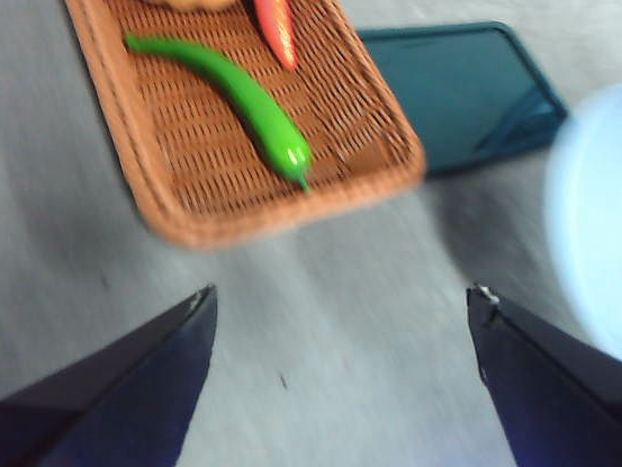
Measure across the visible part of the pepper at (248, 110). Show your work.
Actual span: about 14.8 cm
Edges: (160, 37), (310, 162)
Span in the image = sqrt((310 - 160)^2 + (162 - 37)^2) = 195 px
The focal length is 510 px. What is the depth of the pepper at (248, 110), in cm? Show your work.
Distance = focal length * actual span / span in the image = 510 * 14.8 / 195 = 38.7 cm
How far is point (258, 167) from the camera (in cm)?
37.0
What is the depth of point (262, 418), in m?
0.30
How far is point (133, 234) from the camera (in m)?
0.33
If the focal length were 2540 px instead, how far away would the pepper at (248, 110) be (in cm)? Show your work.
Distance = focal length * actual span / span in the image = 2540 * 14.8 / 195 = 192.8 cm
